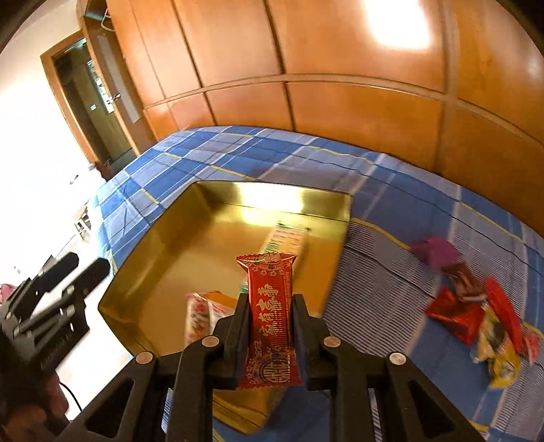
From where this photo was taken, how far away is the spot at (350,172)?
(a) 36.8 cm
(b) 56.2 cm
(a) 36.8 cm
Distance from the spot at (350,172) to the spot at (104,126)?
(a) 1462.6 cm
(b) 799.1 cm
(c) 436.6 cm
(c) 436.6 cm
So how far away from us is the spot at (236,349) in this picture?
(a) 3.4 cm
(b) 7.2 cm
(b) 7.2 cm
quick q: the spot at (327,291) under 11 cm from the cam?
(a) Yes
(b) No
(b) No
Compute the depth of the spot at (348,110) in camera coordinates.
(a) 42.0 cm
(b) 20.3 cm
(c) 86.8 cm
(a) 42.0 cm
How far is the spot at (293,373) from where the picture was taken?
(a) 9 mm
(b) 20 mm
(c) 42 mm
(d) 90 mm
(d) 90 mm
